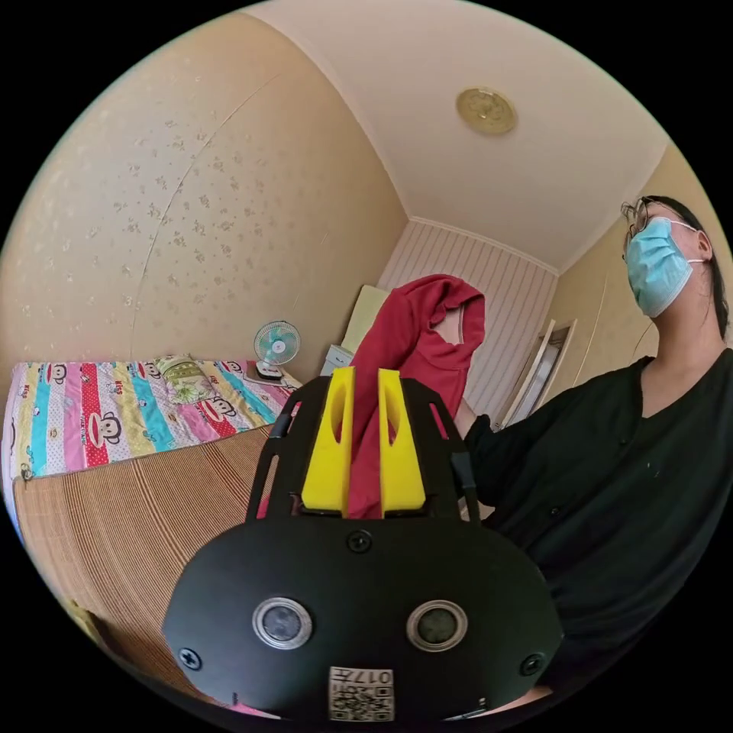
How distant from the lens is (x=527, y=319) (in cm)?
254.8

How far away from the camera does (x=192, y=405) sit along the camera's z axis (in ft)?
3.353

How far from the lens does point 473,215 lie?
235.1 cm

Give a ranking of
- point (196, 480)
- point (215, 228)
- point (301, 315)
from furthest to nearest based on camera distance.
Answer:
point (301, 315), point (215, 228), point (196, 480)

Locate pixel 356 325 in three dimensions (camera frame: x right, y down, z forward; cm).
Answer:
(-19.4, -70.4, 303.8)

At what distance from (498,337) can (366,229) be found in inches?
90.60

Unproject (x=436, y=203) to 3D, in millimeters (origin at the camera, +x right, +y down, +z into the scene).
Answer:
(960, -2495, 2475)

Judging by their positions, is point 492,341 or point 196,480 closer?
point 196,480

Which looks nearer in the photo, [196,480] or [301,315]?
[196,480]

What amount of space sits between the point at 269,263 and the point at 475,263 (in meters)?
2.819

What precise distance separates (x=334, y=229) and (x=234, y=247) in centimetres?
116.6

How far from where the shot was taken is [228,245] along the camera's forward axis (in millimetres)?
1207

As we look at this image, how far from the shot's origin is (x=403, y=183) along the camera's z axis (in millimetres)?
2279

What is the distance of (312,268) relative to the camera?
2.072 metres

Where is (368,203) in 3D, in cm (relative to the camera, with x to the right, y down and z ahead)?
(-2.6, -213.2, 219.4)

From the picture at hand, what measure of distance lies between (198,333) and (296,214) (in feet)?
4.298

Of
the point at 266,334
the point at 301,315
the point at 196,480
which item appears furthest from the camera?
the point at 301,315

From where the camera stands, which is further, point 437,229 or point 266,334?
point 437,229

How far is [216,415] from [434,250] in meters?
3.511

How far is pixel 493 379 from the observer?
2.711 meters

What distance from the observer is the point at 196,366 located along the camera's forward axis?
1248mm

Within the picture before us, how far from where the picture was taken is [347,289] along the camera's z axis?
279.1 cm

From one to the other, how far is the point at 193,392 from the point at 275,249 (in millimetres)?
1326
